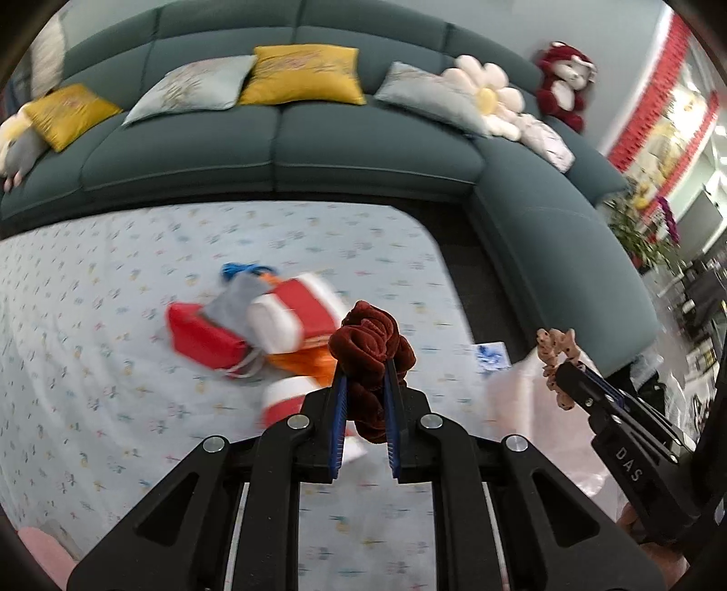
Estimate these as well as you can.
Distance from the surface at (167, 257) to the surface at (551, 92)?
196.8 centimetres
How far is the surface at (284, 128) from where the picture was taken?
68.9 centimetres
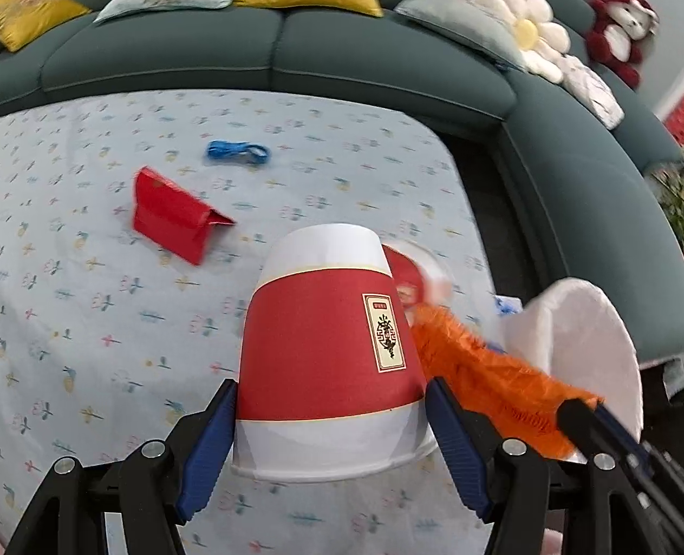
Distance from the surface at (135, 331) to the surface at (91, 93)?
84.0 centimetres
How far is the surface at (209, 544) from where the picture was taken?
16.2 centimetres
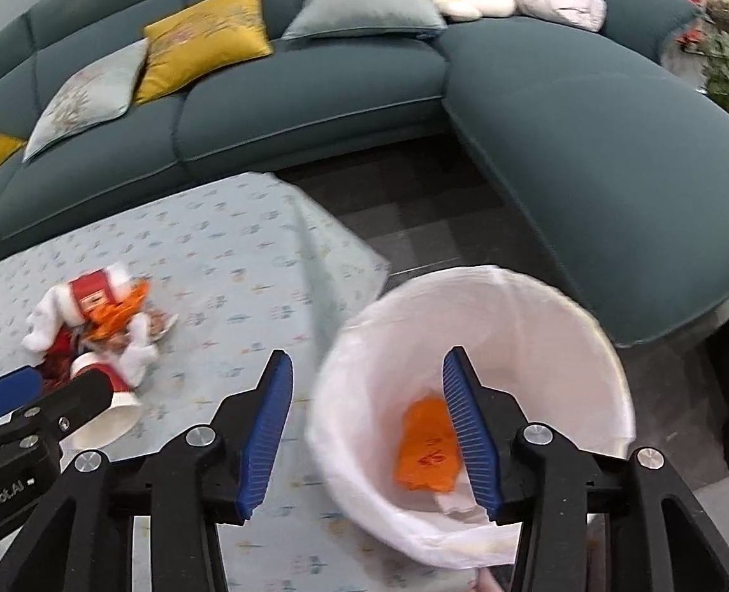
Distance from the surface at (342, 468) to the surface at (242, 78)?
94.8 centimetres
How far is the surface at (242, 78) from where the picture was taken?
86.0 centimetres
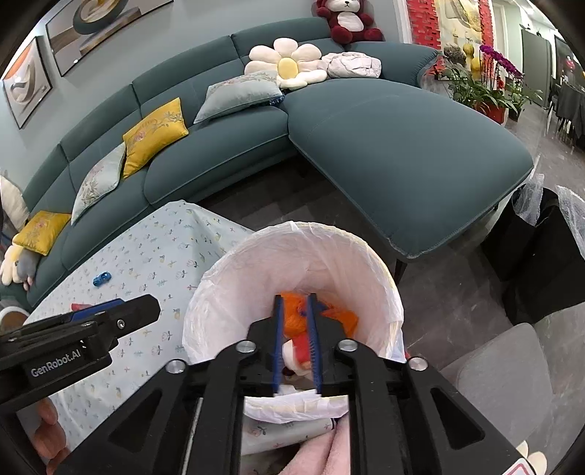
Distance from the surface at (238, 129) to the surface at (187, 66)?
78.3 centimetres
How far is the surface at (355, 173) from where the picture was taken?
54.3 centimetres
